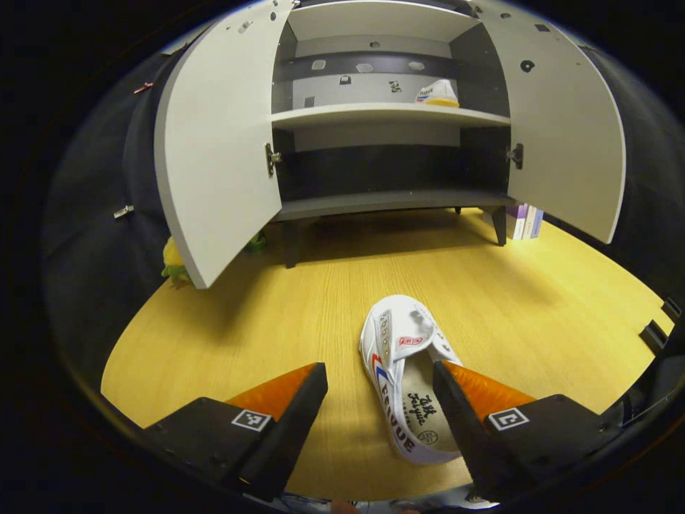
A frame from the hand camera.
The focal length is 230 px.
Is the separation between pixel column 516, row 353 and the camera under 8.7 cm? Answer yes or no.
No

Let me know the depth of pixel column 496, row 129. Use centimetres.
33.2

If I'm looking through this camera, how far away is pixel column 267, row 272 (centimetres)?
44.0

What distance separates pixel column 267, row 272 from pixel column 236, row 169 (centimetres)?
25.3

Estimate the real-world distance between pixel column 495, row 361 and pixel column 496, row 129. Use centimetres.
50.0

